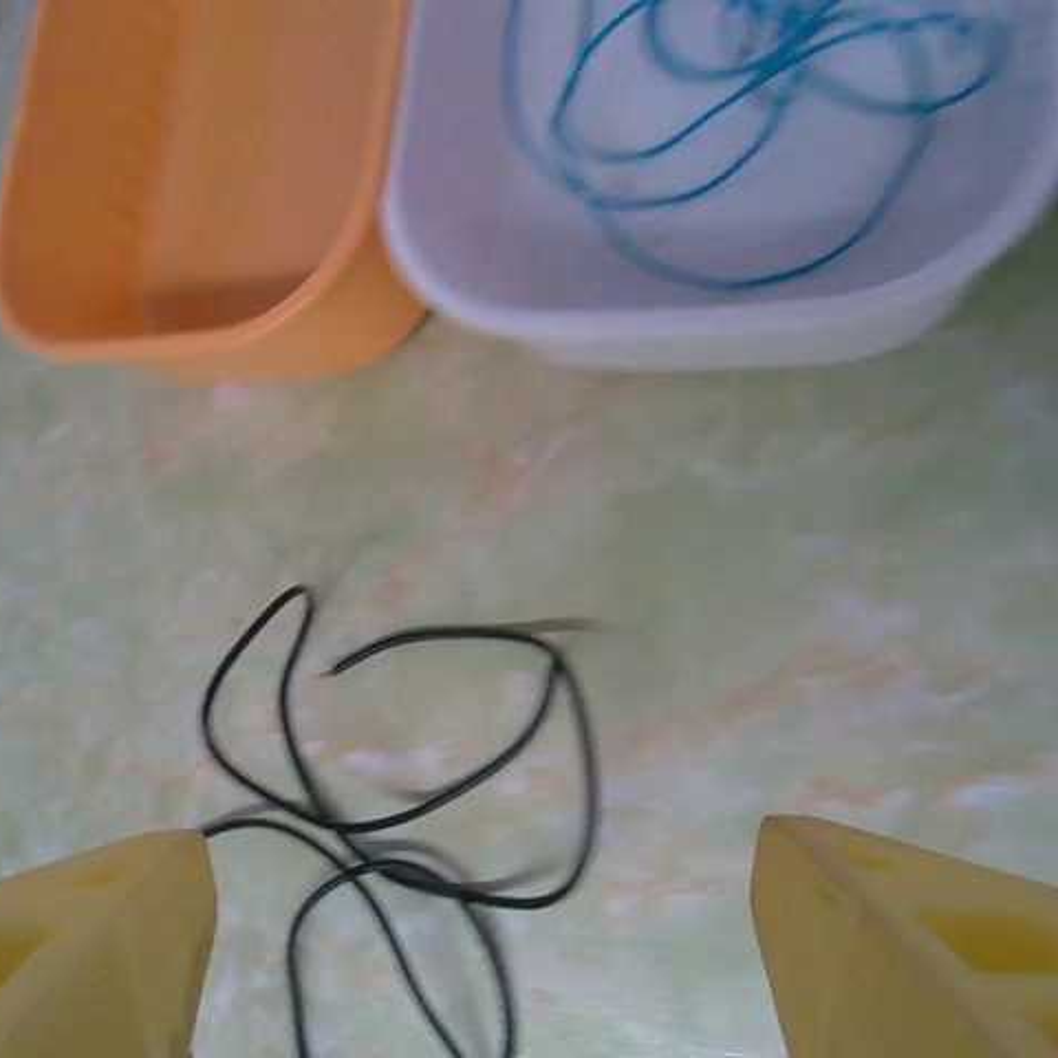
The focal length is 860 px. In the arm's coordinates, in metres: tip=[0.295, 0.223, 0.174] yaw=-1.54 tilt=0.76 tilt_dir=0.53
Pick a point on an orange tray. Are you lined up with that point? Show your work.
Orange tray: at (188, 236)
Going straight down, the gripper lands at: (730, 772)
Error right in the image: about -0.192 m
Error up in the image: about 0.210 m
Image right, in the arm's axes = (cos(yaw), sin(yaw)) = (cos(-1.54), sin(-1.54)) = (0.031, -1.000)
Image up, in the arm's axes = (-sin(yaw), cos(yaw)) = (1.000, 0.031)
Move = error right * image right + error up * image up = -0.192 * (0.031, -1.000) + 0.210 * (1.000, 0.031) = (0.204, 0.199) m
Target = tip + move = (0.295, 0.223) + (0.204, 0.199) = (0.499, 0.422) m
Length of the move = sqrt(0.204^2 + 0.199^2) = 0.285 m
Lined up (within 0.02 m)? 0.285 >= 0.02, so no
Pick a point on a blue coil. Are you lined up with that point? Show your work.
Blue coil: at (776, 45)
Going straight down, the gripper lands at: (730, 772)
Error right in the image: about 0.036 m
Error up in the image: about 0.214 m
Image right, in the arm's axes = (cos(yaw), sin(yaw)) = (cos(-1.54), sin(-1.54)) = (0.031, -1.000)
Image up, in the arm's axes = (-sin(yaw), cos(yaw)) = (1.000, 0.031)
Move = error right * image right + error up * image up = 0.036 * (0.031, -1.000) + 0.214 * (1.000, 0.031) = (0.215, -0.029) m
Target = tip + move = (0.295, 0.223) + (0.215, -0.029) = (0.510, 0.194) m
Length of the move = sqrt(0.215^2 + (-0.029)^2) = 0.217 m
Lined up (within 0.02 m)? 0.217 >= 0.02, so no
